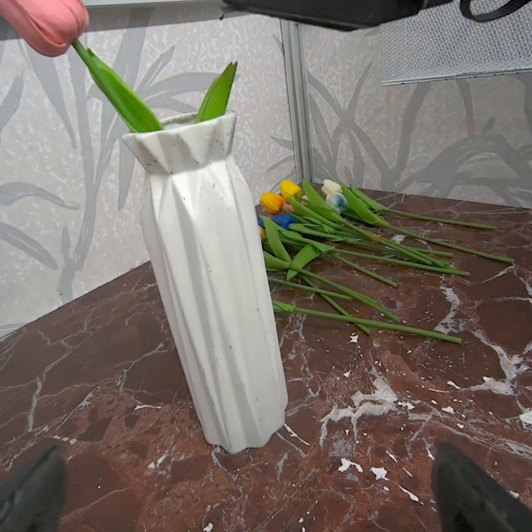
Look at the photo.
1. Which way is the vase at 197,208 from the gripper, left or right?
I'd say left.
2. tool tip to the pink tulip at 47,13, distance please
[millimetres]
That's about 211 millimetres.
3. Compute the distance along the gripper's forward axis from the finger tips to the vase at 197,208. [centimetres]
15.0 centimetres or so.
